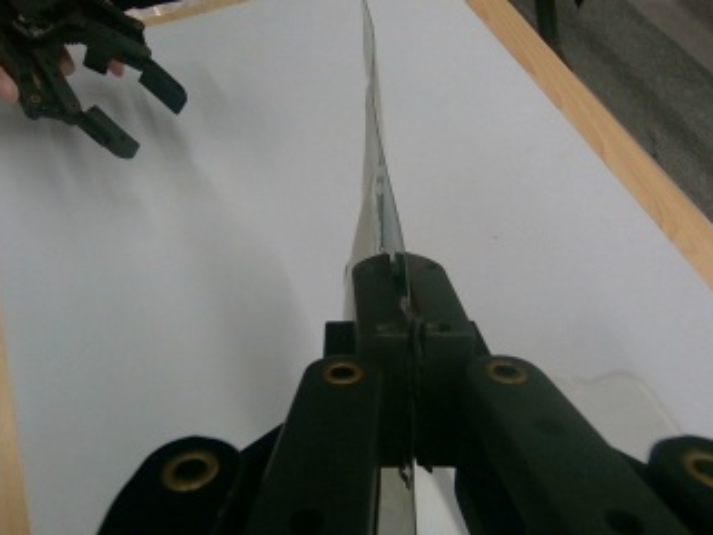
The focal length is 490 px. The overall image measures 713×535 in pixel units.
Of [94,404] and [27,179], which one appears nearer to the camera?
[94,404]

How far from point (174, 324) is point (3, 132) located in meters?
0.249

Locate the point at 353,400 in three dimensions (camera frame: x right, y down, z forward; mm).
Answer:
(0, 18, 66)

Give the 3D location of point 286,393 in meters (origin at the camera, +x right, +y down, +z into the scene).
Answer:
(-0.048, 0.087, 0.335)

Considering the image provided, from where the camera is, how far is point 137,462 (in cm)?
31.3

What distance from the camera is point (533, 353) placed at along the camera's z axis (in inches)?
13.89

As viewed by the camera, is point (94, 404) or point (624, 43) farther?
point (624, 43)

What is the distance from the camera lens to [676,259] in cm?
39.1

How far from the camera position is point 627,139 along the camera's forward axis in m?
0.466

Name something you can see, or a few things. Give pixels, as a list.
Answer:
- pouch (375, 168)

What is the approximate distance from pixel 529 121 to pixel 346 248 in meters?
0.216

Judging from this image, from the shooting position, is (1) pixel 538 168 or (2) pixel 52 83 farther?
(1) pixel 538 168

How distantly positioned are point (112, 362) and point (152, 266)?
0.251 ft

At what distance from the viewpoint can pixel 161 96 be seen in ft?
1.240

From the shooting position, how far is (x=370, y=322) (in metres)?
0.084

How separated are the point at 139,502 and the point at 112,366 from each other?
0.327 meters

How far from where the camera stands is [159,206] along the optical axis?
394 millimetres

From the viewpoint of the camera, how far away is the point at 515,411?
63mm
